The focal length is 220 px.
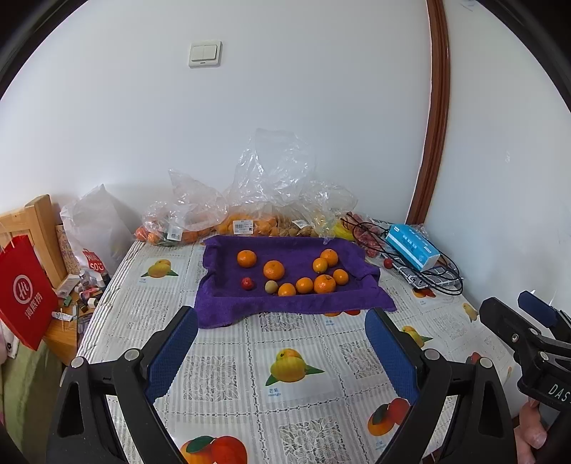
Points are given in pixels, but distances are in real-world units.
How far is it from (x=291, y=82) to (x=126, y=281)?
65.8 cm

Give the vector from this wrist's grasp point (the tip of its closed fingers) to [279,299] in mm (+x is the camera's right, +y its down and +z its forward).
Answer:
(-3, 53, 234)

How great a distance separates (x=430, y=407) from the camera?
0.042 m

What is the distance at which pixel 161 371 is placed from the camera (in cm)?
6.7

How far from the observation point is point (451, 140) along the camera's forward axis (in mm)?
536

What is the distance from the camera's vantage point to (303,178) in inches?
18.97

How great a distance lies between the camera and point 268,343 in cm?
32.4

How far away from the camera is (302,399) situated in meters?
0.243

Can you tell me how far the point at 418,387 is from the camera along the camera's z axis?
5.5cm

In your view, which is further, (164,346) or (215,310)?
(215,310)

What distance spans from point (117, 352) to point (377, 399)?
40.5 centimetres

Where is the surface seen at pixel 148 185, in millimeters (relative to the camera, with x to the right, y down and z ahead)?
(-412, -195, 572)

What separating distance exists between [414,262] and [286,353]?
0.431 m

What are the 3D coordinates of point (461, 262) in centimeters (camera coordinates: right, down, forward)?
(60.0, 5.0, 54.7)

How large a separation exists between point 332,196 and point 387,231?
34.5 centimetres

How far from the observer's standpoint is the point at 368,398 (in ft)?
0.801

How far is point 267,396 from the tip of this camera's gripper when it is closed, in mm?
199

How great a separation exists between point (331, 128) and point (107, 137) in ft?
2.308

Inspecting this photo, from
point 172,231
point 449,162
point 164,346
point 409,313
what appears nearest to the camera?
point 164,346

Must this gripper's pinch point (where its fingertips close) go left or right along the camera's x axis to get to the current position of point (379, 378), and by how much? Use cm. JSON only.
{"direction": "right", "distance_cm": 15.2}

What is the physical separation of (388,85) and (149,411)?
0.844 metres

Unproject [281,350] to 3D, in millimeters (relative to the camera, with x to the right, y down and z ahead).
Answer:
(1, 160, 315)

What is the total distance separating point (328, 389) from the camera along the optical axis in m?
0.258

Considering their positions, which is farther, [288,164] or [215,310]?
[288,164]

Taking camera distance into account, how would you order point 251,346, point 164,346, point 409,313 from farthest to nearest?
point 409,313 > point 251,346 > point 164,346

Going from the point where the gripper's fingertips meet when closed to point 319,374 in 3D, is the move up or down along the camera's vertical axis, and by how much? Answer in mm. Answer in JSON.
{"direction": "down", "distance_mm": 150}
